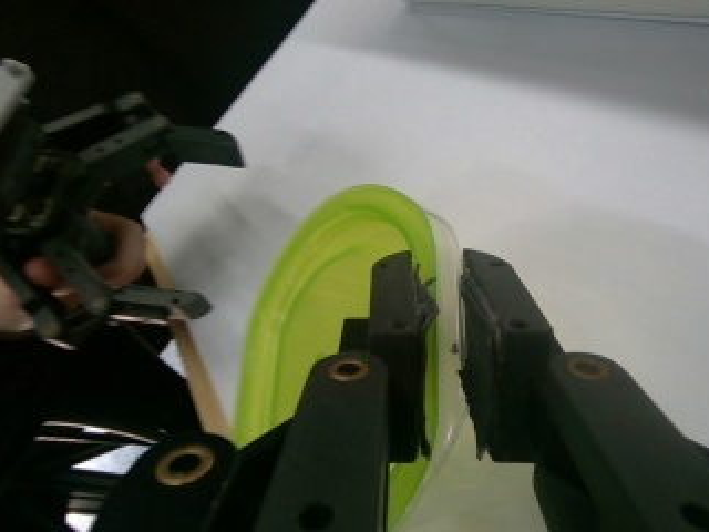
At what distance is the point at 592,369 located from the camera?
2.68 inches

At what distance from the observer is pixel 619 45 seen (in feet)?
0.65

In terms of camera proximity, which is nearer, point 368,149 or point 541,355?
point 541,355

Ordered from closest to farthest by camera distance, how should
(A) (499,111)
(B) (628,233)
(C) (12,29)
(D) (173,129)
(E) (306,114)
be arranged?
(B) (628,233)
(A) (499,111)
(D) (173,129)
(E) (306,114)
(C) (12,29)

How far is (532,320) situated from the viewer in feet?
0.25

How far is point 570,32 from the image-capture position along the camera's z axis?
0.722ft

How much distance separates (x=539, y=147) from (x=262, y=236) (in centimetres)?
18.3

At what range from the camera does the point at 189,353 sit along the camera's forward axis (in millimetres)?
337

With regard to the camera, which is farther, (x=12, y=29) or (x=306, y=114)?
(x=12, y=29)

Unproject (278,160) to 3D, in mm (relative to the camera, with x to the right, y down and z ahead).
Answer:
(-53, -75, 348)

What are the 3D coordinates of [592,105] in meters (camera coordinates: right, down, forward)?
(0.101, -0.068, 0.195)

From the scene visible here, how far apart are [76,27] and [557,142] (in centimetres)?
113.7

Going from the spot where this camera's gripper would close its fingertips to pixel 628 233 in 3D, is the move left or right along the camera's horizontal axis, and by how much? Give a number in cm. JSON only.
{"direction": "right", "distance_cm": 7.8}

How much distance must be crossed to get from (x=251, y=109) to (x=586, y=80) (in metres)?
0.29

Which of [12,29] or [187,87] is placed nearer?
[12,29]

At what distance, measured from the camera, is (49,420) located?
1.421 feet

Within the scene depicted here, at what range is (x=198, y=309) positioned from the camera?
241 mm

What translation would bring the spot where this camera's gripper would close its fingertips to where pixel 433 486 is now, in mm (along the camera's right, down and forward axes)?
(10, 72, 58)

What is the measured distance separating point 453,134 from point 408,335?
0.19 metres

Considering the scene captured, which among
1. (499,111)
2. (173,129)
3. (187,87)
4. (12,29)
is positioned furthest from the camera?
(187,87)

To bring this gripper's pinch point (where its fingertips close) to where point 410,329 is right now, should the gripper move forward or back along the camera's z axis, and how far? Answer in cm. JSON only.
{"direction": "back", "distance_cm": 3.3}

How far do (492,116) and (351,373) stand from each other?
0.635 feet

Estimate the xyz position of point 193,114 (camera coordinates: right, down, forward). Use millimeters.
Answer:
(-386, -368, 1202)

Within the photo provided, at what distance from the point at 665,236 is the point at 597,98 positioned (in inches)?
2.90

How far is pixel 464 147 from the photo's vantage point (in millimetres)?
234

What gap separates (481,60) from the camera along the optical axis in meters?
0.25

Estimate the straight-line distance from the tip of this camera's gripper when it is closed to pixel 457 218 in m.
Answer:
0.11
